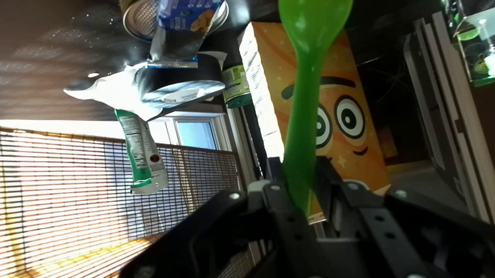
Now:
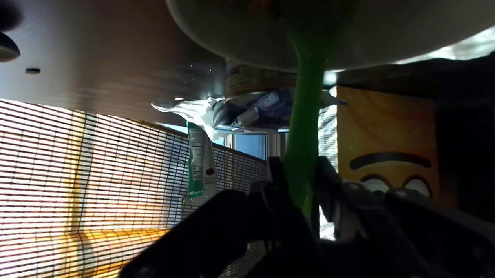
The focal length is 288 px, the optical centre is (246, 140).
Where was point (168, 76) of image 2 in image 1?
[67, 39]
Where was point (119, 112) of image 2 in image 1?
[30, 112]
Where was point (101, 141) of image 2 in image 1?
[27, 166]
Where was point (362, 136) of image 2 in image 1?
[287, 66]
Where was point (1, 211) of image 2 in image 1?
out of view
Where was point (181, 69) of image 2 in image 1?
[77, 23]
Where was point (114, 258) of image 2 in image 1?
out of view
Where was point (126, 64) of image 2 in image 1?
[8, 26]
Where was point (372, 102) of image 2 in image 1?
hidden
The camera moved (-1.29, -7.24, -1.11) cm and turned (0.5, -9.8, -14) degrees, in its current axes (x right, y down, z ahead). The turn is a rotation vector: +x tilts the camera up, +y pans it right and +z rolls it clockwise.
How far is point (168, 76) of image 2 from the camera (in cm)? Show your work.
In image 1: (67, 39)
Lens distortion: small
Corrected for the turn = (67, 39) rotated by (-0.5, 9.8, 14) degrees = (155, 18)
Disparity in y = 18 - 76 = -58 px
Pixels from centre = 18 - 140 = -122 px
Depth = (focal length * move down - pixels from centre * move ahead) / disparity = (288 * (-7.24) - (-122) * (-1.11)) / (-58) = (-2085.12 - 135.42) / (-58) = -2220.54 / (-58) = 38.3 cm
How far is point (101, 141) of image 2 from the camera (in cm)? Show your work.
In image 1: (27, 166)
Lens distortion: small
Corrected for the turn = (27, 166) rotated by (-0.5, 9.8, 14) degrees = (96, 123)
Disparity in y = 123 - 141 = -18 px
Pixels from centre = 123 - 140 = -17 px
Depth = (focal length * move down - pixels from centre * move ahead) / disparity = (288 * (-7.24) - (-17) * (-1.11)) / (-18) = (-2085.12 - 18.87) / (-18) = -2103.99 / (-18) = 116.9 cm
